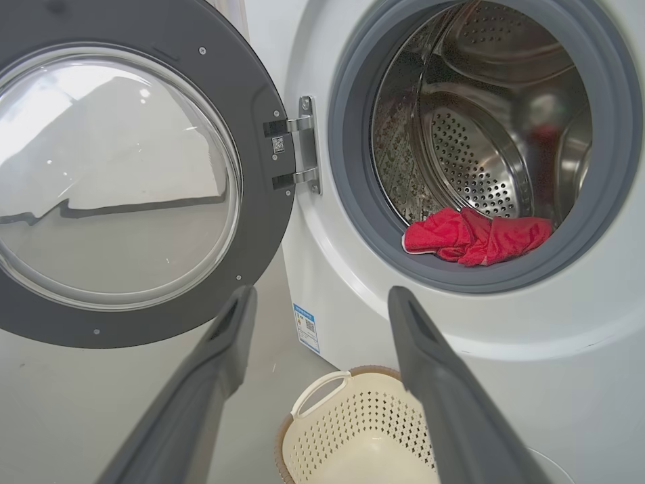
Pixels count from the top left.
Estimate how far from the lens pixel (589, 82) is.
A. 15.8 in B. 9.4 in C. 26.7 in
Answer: B
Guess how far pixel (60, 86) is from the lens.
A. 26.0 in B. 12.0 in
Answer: B
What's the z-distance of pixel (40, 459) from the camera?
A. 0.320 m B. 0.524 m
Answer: B
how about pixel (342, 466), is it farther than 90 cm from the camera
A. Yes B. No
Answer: B
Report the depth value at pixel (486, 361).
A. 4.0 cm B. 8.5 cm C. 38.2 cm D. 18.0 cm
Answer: C
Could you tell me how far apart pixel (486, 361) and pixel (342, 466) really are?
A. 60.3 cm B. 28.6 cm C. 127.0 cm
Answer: B
